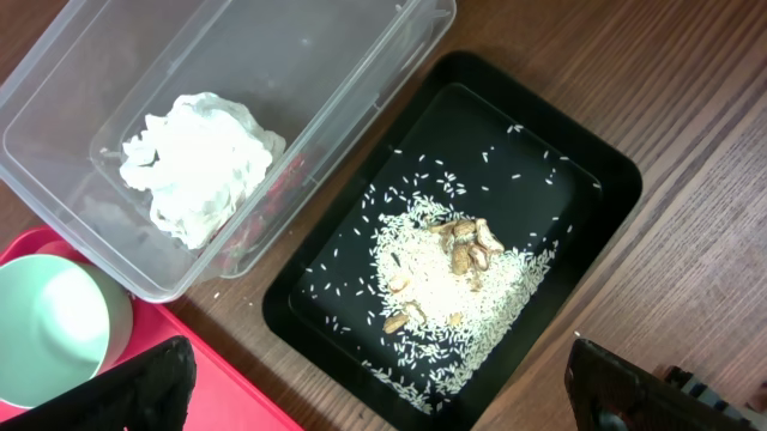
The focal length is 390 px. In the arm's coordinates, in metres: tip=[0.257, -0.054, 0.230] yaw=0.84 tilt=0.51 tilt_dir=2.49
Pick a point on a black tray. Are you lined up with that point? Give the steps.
Black tray: at (470, 102)
Spot straight below the gripper: (393, 278)
Gap right in the picture ≈ 0.067 m
Gap up in the picture ≈ 0.151 m
Picture right, in the arm's axes = (cos(yaw), sin(yaw)) = (cos(0.84), sin(0.84)) = (0.667, 0.745)
Picture up, in the arm's axes = (-sin(yaw), cos(yaw)) = (-0.745, 0.667)
Move = gap right × picture right + gap up × picture up = 0.067 × (0.667, 0.745) + 0.151 × (-0.745, 0.667) = (-0.068, 0.151) m
Goal = tip + move = (0.257, -0.054) + (-0.068, 0.151) = (0.189, 0.097) m
Length of the move = √((-0.068)² + 0.151²) = 0.166 m
Lined up (within 0.02 m)? 0.166 ≥ 0.02, so no
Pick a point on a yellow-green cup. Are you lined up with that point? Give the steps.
Yellow-green cup: at (65, 304)
Spot straight below the gripper: (393, 278)
Gap right in the picture ≈ -0.295 m
Gap up in the picture ≈ -0.026 m
Picture right, in the arm's axes = (cos(yaw), sin(yaw)) = (cos(0.84), sin(0.84)) = (0.667, 0.745)
Picture up, in the arm's axes = (-sin(yaw), cos(yaw)) = (-0.745, 0.667)
Move = gap right × picture right + gap up × picture up = -0.295 × (0.667, 0.745) + (-0.026) × (-0.745, 0.667) = (-0.177, -0.237) m
Goal = tip + move = (0.257, -0.054) + (-0.177, -0.237) = (0.080, -0.291) m
Length of the move = √((-0.177)² + (-0.237)²) = 0.296 m
Lined up (within 0.02 m)? 0.296 ≥ 0.02, so no
